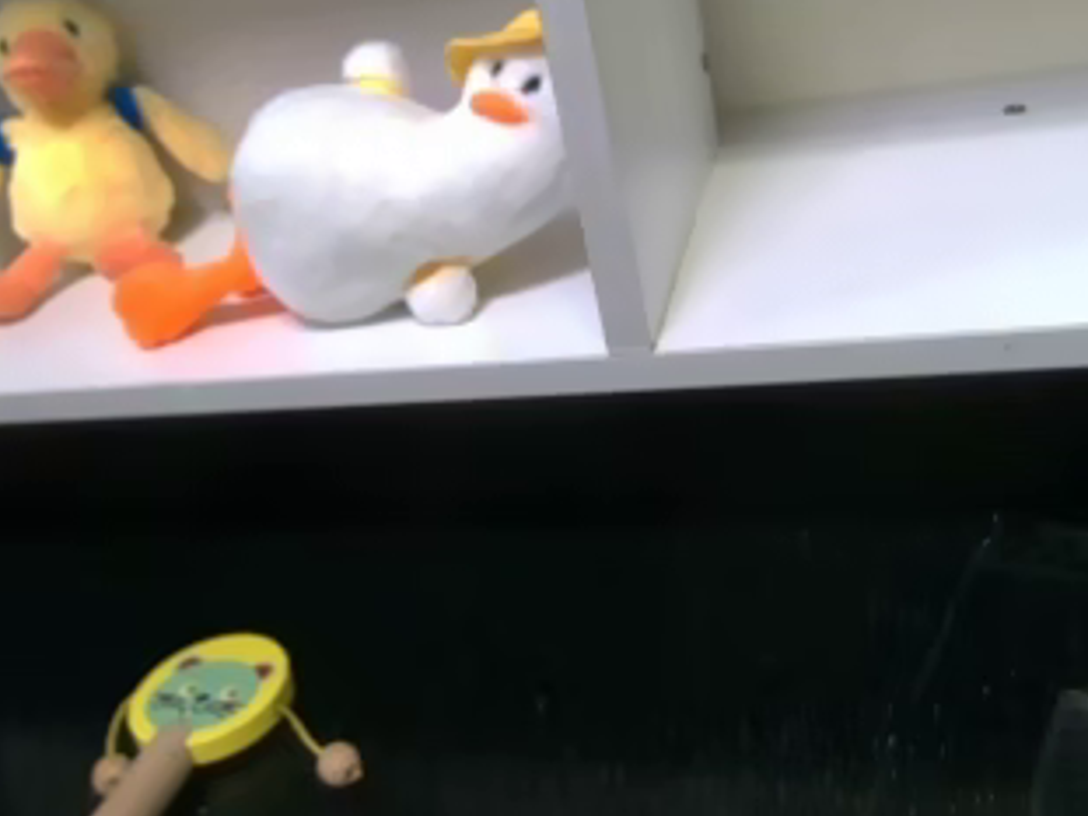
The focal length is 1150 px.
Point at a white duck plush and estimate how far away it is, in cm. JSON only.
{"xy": [372, 187], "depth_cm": 34.3}
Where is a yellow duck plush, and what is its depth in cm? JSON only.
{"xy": [54, 152], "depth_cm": 44.8}
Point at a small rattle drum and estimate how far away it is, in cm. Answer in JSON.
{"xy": [197, 723], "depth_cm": 33.6}
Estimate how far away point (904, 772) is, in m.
0.279
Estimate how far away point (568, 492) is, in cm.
40.8
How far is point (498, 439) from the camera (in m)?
0.448
